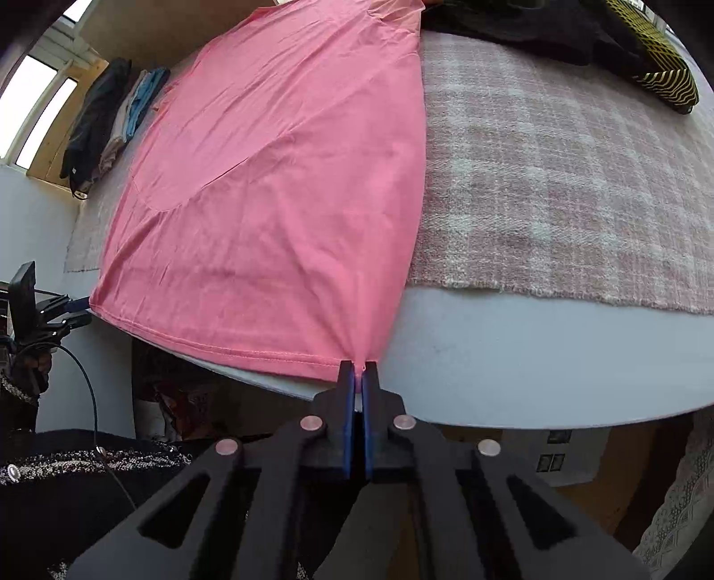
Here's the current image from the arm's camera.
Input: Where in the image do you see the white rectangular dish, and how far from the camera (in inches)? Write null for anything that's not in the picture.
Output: null
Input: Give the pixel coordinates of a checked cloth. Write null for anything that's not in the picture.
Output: 557,178
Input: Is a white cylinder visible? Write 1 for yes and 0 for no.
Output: 0
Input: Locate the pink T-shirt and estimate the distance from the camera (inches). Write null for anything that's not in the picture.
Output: 277,200, 7.4 in
